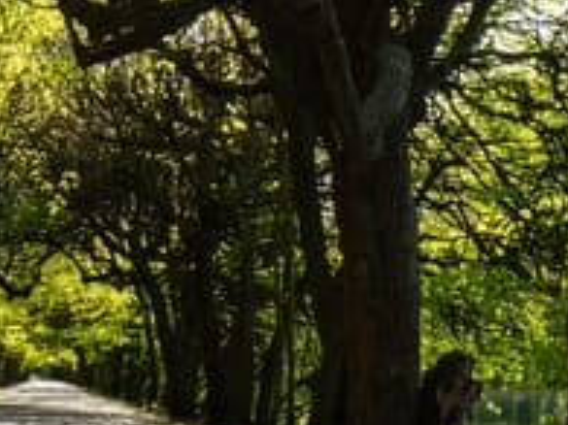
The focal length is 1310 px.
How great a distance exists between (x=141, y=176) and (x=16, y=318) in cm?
3659

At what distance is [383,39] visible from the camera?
16.1m

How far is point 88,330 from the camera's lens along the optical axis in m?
59.0

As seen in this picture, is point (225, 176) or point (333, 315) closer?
point (333, 315)

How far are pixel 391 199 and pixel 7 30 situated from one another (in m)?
11.1

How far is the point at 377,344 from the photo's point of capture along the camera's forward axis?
15.1 m

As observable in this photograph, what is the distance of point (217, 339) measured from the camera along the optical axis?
31.9 m

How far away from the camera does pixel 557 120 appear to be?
2077 cm

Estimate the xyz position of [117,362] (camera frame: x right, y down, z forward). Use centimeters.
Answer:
(-866, 790, 6866)

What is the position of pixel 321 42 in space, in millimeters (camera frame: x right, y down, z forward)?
(380, -1858, 14732)

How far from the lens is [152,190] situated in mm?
30033

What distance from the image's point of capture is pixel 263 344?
39.6 metres

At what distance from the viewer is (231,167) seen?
2718 cm

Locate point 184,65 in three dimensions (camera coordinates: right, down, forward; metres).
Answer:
(-1.42, -2.11, 18.92)

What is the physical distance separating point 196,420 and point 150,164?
28.7 feet

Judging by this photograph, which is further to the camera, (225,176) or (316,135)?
(225,176)

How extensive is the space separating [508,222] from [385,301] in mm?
5250

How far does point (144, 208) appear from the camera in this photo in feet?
106

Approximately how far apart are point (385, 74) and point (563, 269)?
5451 millimetres

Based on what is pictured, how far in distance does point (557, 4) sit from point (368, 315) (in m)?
7.34
